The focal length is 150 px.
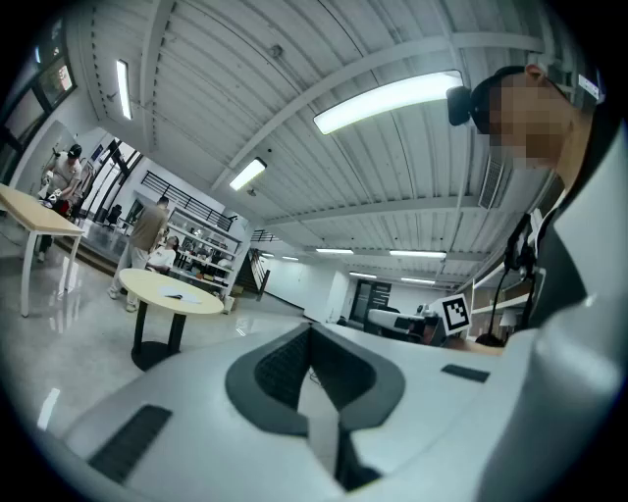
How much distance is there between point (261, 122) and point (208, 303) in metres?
2.12

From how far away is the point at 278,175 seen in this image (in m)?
2.38

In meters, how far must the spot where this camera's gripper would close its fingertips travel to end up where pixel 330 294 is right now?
5.46

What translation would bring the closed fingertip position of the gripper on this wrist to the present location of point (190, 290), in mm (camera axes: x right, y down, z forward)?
(-1244, 359, 1126)

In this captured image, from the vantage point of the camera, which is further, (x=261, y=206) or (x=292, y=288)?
(x=292, y=288)

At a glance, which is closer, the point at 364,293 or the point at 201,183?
the point at 201,183

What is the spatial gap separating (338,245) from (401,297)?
3.58m

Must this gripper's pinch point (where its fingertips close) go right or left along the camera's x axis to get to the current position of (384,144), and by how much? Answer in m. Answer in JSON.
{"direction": "right", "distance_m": 0.798}

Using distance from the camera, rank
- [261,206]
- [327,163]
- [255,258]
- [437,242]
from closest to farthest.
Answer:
[327,163] → [437,242] → [261,206] → [255,258]

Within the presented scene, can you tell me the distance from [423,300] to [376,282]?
2.08m

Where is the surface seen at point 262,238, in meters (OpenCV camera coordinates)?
(-2.229, -0.529, 6.456)

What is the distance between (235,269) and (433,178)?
4345mm

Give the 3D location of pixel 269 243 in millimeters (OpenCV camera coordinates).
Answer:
(-1829, -293, 6198)

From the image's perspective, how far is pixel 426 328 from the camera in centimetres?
19.9

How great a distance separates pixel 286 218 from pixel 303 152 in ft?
7.11

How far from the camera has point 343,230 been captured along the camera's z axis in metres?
3.66

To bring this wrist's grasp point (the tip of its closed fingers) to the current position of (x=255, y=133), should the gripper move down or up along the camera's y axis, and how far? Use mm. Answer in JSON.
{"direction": "up", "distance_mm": 1637}

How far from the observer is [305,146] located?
169.4 centimetres

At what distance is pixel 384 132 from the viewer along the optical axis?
1220mm

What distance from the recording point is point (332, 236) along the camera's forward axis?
4.20 metres

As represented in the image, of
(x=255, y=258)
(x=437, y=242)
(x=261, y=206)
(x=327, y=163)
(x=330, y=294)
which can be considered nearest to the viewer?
(x=327, y=163)

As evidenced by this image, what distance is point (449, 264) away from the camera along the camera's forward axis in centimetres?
333.9

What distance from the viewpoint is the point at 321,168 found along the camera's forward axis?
1.98m

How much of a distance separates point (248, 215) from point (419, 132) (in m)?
4.22

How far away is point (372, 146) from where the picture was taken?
4.684 ft

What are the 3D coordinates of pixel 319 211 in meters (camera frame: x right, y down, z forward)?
(0.158, -0.840, 3.093)

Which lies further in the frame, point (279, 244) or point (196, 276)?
point (279, 244)
